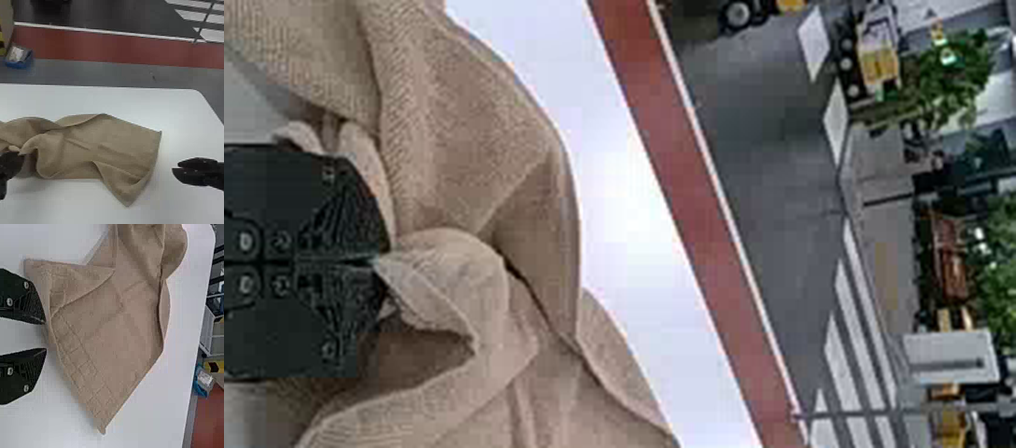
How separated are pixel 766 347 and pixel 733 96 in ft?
4.997

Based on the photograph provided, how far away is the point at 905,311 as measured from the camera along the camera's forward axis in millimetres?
8772

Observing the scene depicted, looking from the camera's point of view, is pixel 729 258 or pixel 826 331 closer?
pixel 729 258

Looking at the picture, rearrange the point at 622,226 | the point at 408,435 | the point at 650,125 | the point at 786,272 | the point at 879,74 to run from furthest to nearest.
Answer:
the point at 879,74 → the point at 786,272 → the point at 650,125 → the point at 622,226 → the point at 408,435

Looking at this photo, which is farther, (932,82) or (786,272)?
(932,82)

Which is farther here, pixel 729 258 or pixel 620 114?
pixel 729 258

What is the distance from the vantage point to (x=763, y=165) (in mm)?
4134

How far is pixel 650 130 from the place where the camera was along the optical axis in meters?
2.622

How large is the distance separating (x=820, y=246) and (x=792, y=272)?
3.532 ft

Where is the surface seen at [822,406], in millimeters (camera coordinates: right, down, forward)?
(1388, 1260, 4169)

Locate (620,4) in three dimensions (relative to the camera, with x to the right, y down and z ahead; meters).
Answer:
(-0.004, -0.924, 2.635)

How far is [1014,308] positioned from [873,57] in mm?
4678

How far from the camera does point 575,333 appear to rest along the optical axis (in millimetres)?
383

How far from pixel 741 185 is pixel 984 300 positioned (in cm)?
798.2

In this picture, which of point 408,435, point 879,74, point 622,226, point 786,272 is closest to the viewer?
point 408,435

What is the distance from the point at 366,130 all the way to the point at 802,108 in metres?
5.771

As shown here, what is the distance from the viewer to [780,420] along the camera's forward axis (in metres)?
3.308

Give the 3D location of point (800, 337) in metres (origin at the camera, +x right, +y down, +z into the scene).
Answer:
(1.181, 0.745, 4.024)

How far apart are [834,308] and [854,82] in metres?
4.381

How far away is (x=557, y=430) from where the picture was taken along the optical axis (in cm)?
36.3

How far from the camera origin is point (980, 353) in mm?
6703

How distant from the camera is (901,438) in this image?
6600 mm

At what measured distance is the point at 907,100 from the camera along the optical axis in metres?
8.075
